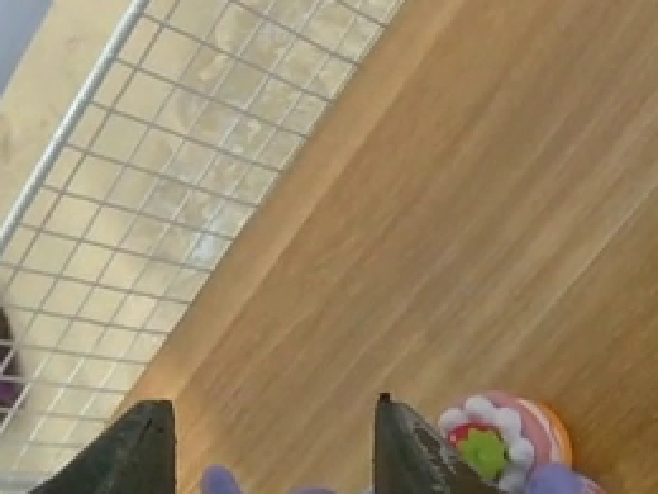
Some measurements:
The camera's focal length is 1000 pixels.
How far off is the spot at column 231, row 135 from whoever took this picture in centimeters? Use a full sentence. The distance between the lens and the spot at column 231, row 135 is 33 cm.
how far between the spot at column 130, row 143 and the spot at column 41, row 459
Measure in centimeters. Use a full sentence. The real-world distance between the spot at column 130, row 143 and the spot at column 41, row 459 is approximately 12 cm.
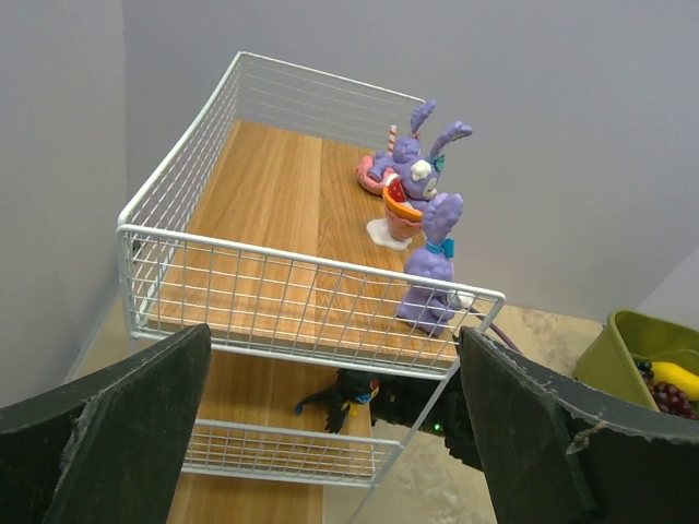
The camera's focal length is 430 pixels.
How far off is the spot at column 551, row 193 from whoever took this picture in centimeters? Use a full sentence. The distance between the lens and the spot at column 551, row 193 is 84 cm.
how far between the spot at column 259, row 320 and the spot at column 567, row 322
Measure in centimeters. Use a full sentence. The real-world distance between the spot at column 259, row 320 and the spot at column 567, row 322 is approximately 100 cm.
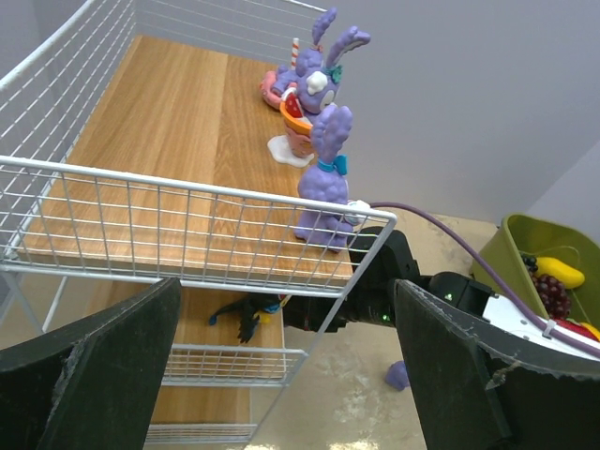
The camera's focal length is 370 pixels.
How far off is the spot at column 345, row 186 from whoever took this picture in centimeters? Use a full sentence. The distance between the lens and the spot at column 345, row 186 is 22 cm.
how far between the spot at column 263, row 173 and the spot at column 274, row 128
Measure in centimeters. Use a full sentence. The real-world distance between the spot at column 263, row 173 and the spot at column 274, row 128 is approximately 7 cm.
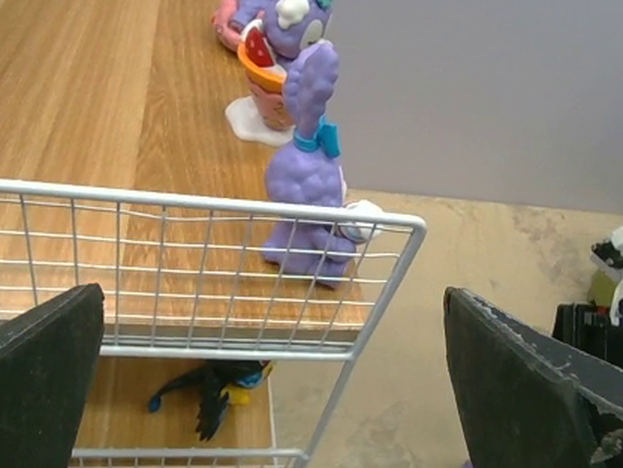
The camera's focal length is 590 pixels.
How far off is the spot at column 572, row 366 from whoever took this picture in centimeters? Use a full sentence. The distance between the lens and the spot at column 572, row 366 is 9 cm.
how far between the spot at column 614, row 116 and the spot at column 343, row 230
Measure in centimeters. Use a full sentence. The real-world distance between the spot at column 614, row 116 and the spot at column 343, row 230 is approximately 82 cm.
